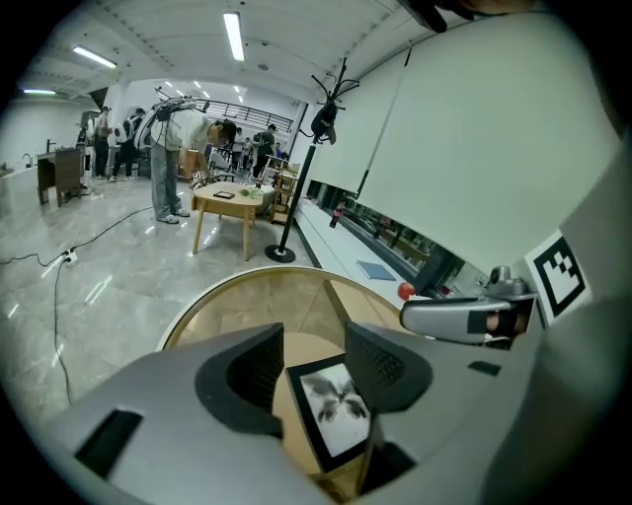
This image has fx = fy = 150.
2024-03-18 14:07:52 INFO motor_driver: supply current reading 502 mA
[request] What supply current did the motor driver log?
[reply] It logged 502 mA.
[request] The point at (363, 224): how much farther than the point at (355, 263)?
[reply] About 73.0 cm
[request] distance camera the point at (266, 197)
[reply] About 200.7 cm
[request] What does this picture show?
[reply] It shows a gripper's view over a round wooden surface with a black-framed picture on it, in a bright room with a shiny tiled floor, a coat stand, tables and several people in the background.
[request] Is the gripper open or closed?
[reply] The gripper is open.
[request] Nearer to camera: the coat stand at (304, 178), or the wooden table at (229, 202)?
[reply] The wooden table
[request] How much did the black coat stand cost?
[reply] The photo can't tell us what it cost.
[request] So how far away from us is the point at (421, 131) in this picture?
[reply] About 68.4 cm
